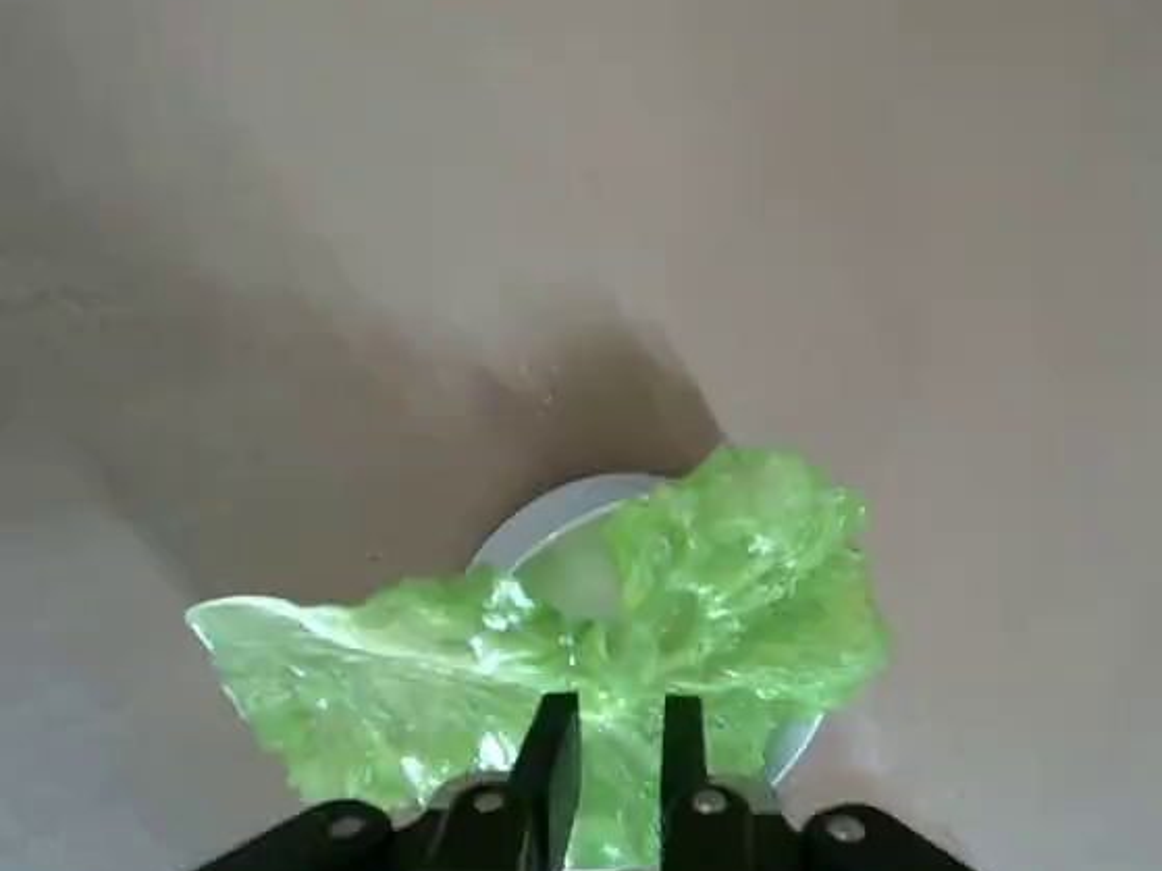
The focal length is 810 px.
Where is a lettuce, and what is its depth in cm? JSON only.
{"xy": [624, 630], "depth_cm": 16.6}
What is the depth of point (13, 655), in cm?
19.1
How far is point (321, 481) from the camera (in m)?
0.206
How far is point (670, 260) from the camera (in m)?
0.223
